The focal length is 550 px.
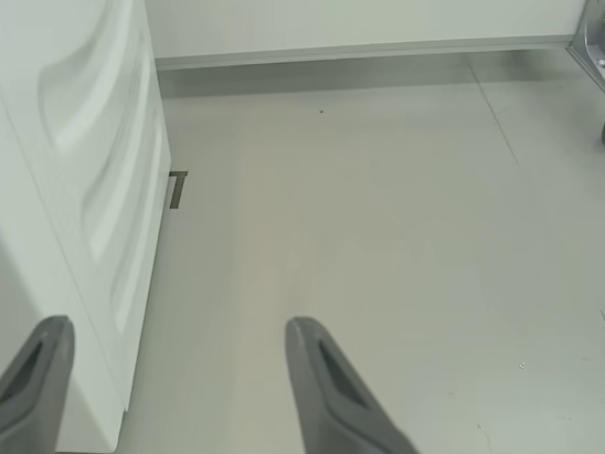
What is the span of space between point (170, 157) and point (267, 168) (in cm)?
14.8

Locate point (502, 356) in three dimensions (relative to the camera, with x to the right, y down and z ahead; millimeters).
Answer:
(190, 127, 579)

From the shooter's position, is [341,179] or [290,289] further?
[341,179]

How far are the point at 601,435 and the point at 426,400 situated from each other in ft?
0.47

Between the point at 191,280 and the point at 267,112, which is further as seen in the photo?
the point at 267,112

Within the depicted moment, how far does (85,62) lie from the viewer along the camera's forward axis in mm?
412

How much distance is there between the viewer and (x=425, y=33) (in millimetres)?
901

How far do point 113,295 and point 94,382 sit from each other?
0.289ft

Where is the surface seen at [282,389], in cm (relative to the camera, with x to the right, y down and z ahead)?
(-1.9, 15.7, 52.9)

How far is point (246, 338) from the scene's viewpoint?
1.889 ft

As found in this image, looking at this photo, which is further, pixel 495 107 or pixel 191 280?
pixel 495 107

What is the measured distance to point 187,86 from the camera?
997 millimetres

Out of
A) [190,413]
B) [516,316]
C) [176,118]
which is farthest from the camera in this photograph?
[176,118]

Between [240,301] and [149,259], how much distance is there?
115mm

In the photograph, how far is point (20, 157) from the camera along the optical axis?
10.98 inches

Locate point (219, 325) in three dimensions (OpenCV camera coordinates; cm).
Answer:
(-9.1, 10.4, 58.8)

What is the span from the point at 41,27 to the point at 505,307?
0.52 m

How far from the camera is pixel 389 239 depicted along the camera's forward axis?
70.4cm

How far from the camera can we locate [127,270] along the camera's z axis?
50.0 centimetres

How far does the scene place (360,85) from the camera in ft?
3.24

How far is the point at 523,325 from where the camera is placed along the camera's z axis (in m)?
0.61

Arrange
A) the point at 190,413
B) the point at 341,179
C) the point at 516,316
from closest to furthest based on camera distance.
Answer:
the point at 190,413 < the point at 516,316 < the point at 341,179

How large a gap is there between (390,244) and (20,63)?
0.49 m
